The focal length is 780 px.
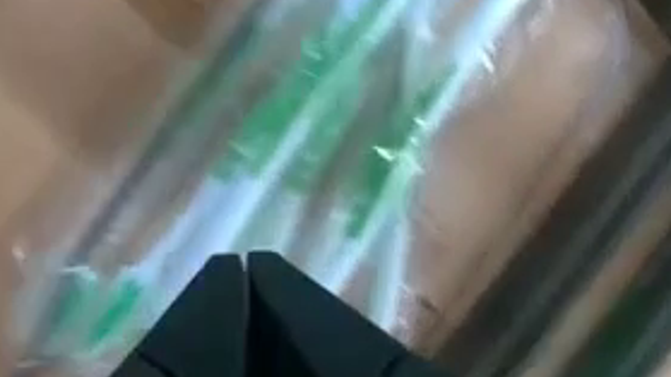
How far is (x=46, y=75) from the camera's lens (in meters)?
0.21

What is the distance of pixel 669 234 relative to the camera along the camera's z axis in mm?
314

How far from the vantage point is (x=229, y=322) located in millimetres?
81

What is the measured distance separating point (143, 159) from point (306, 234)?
5.3 cm

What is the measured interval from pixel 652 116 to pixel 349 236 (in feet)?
0.44

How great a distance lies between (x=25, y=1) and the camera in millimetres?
202

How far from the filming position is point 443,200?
0.28 meters

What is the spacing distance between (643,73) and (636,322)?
0.301ft

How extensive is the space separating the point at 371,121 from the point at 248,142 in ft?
0.14

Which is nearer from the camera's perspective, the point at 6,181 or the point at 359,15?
the point at 6,181

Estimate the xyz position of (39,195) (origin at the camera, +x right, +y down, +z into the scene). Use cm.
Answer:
(-8.5, 0.2, 21.4)

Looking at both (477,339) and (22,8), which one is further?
(477,339)

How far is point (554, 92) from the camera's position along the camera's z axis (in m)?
0.29

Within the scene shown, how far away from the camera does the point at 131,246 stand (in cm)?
21.5

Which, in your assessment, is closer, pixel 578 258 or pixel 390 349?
pixel 390 349

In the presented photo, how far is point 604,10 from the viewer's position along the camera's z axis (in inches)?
11.65

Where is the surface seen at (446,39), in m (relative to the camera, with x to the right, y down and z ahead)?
(0.033, -0.047, 0.252)

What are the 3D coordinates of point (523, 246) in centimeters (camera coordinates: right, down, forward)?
(6.5, 2.0, 29.8)

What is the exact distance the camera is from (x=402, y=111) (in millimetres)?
250

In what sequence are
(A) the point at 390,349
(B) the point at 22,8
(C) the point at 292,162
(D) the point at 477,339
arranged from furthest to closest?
(D) the point at 477,339 → (C) the point at 292,162 → (B) the point at 22,8 → (A) the point at 390,349

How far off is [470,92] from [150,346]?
0.21 m

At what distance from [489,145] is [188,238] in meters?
0.12

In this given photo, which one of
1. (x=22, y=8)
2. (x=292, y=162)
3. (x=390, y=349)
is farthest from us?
(x=292, y=162)
